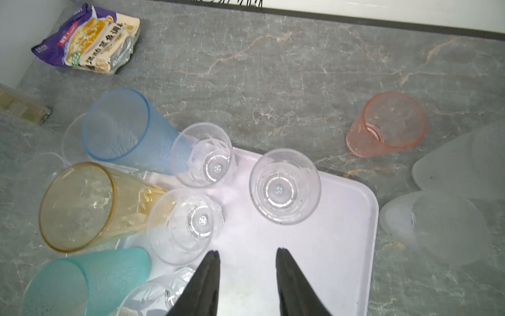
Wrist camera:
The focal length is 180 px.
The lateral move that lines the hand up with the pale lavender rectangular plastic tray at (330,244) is 12.4 centimeters to the right.
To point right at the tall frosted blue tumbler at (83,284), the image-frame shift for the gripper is down.
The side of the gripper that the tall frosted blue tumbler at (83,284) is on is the left.
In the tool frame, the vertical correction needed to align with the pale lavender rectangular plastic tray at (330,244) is 14.1 centimeters down.
